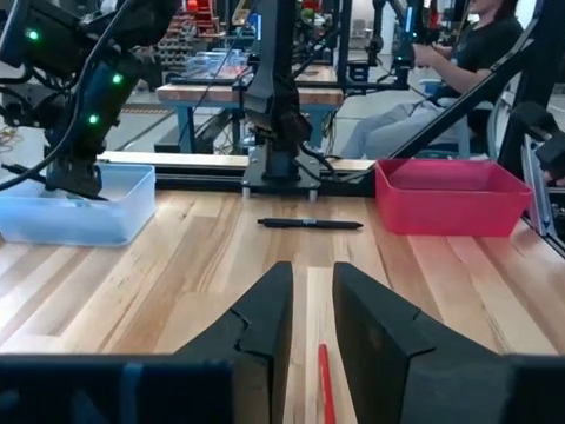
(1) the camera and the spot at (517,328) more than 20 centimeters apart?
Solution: yes
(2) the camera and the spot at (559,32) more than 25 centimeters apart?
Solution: yes
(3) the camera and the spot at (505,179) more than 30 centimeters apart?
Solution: yes
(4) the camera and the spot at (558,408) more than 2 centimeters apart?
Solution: yes
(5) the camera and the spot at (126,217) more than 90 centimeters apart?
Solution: no
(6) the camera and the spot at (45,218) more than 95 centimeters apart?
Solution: no
